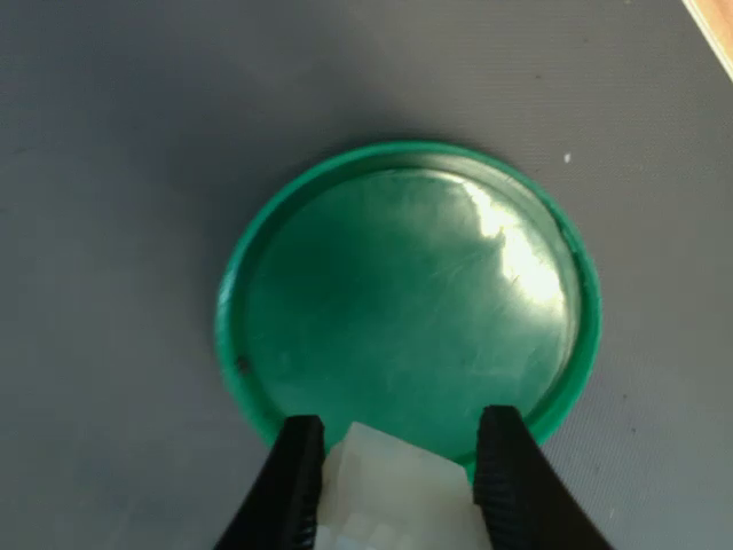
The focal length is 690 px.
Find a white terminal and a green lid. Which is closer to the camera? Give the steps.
White terminal: at (395, 496), depth ≈ 10.4 cm
Green lid: at (407, 300), depth ≈ 15.9 cm
Compare the depths: 10.4 < 15.9
Closer to the camera: white terminal
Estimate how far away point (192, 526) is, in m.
0.18
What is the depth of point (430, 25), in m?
0.14
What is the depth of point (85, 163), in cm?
14.6
